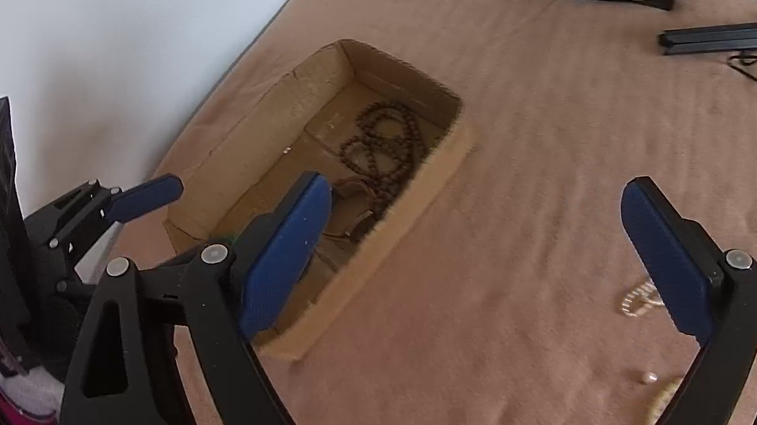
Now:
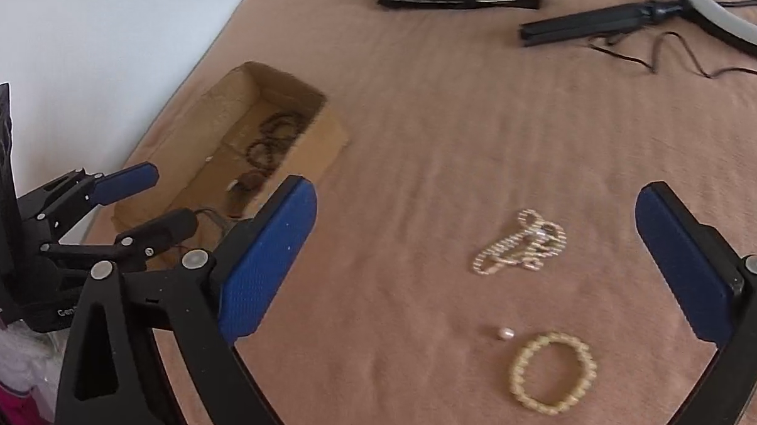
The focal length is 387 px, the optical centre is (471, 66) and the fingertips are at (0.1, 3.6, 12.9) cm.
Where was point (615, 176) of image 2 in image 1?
[755, 213]
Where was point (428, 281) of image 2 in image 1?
[572, 323]
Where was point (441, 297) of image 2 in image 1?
[586, 340]
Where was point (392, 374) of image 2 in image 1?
[524, 422]
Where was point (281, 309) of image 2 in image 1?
[389, 347]
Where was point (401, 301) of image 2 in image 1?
[541, 345]
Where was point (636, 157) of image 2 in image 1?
out of view
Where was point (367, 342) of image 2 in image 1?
[498, 388]
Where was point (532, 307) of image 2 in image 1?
[676, 349]
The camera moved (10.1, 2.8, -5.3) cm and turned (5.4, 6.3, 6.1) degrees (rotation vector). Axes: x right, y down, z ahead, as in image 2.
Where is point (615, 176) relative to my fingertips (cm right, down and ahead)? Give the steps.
In image 1: (755, 213)
Lens distortion: too large to triangulate
Depth ~ 31.4 cm
Right of the camera ~ 12.6 cm
Down from the camera ~ 9.7 cm
From the fingertips = (right, down, depth) - fingertips = (12.6, 9.7, 31.4) - (0.1, 3.6, 12.9) = (12.5, 6.1, 18.5) cm
Between the fingers? no
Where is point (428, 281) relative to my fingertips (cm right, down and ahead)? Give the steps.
In image 1: (572, 323)
Lens distortion: too large to triangulate
Depth ~ 26.7 cm
Right of the camera ~ -3.4 cm
Down from the camera ~ 16.8 cm
From the fingertips = (right, down, depth) - fingertips = (-3.4, 16.8, 26.7) - (0.1, 3.6, 12.9) = (-3.5, 13.2, 13.8) cm
Between the fingers? no
